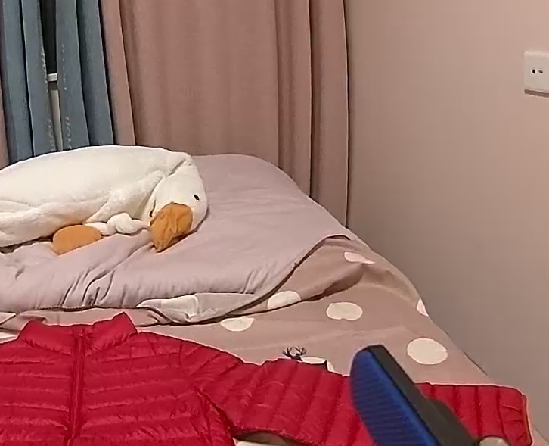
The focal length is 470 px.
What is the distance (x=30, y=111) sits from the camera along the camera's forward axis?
141.0 centimetres

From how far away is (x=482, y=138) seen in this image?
1095mm

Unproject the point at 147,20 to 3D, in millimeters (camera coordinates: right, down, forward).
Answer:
(-403, -689, 1434)

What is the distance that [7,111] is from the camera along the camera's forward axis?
1.399 m

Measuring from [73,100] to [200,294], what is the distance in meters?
0.981

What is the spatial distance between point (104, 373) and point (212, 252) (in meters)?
0.396

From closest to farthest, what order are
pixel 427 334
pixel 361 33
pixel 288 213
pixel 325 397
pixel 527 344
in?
pixel 325 397 → pixel 427 334 → pixel 527 344 → pixel 288 213 → pixel 361 33

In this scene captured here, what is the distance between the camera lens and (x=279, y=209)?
1.214 metres

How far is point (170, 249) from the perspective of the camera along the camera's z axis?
3.229ft

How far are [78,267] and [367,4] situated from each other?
1324mm

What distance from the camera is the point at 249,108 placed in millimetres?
1649

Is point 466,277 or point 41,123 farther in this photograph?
point 41,123

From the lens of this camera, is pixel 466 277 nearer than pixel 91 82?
Yes

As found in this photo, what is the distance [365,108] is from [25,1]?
4.165 ft

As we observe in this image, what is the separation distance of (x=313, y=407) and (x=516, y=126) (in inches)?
31.27

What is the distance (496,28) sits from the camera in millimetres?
964

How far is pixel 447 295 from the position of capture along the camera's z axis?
4.240ft

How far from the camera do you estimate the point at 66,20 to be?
53.18 inches

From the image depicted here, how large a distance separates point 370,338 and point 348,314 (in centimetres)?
8.1

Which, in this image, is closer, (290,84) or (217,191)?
(217,191)

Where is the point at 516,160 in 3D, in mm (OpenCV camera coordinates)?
(580, -140, 986)

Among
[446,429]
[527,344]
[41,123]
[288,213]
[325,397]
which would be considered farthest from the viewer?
[41,123]

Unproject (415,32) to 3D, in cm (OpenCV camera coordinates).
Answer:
(45.5, -56.2, 129.2)
